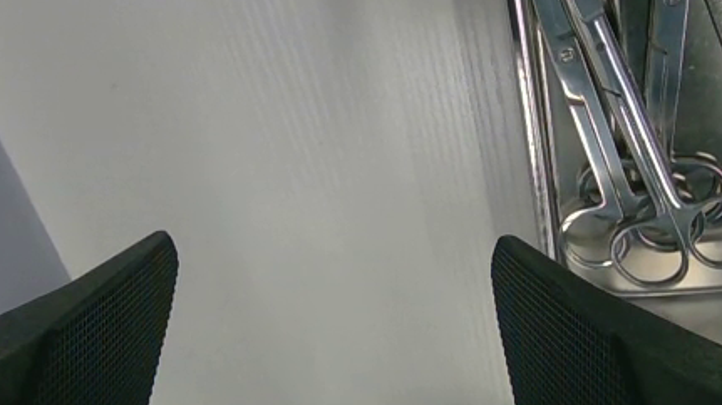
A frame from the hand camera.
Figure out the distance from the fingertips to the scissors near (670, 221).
161 millimetres

